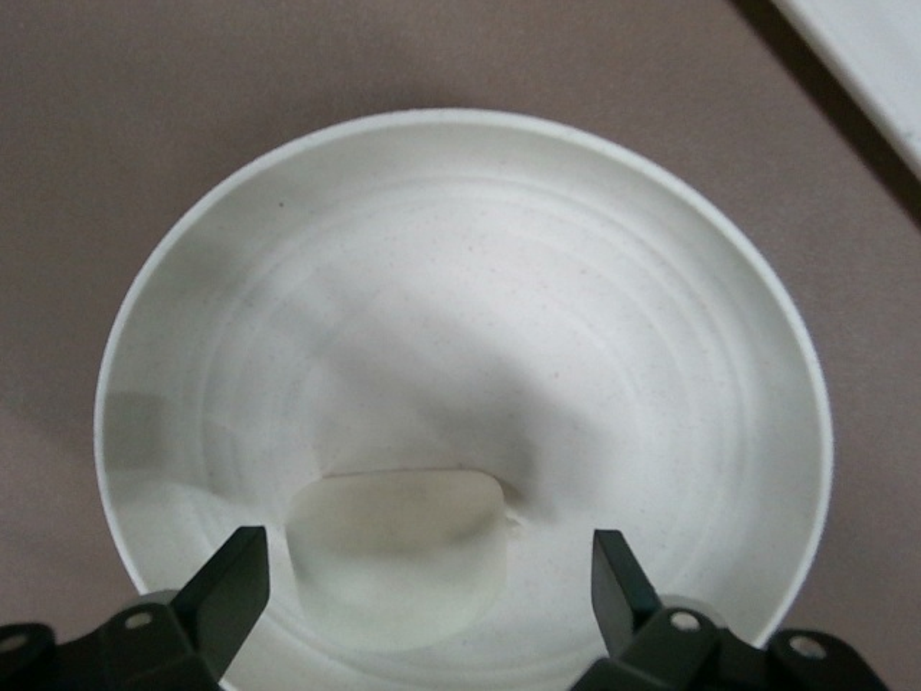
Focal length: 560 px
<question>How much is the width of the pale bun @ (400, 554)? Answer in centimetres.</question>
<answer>The pale bun @ (400, 554) is approximately 6.2 centimetres in width.</answer>
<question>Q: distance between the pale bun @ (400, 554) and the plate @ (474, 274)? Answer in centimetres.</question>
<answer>From the pale bun @ (400, 554) to the plate @ (474, 274) it is 8.2 centimetres.</answer>
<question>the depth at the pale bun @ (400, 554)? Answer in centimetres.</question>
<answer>From the lens, the pale bun @ (400, 554) is about 15.7 centimetres away.</answer>
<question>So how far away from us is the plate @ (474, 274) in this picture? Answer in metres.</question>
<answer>Relative to the camera, the plate @ (474, 274) sits at a depth of 0.157 metres.</answer>
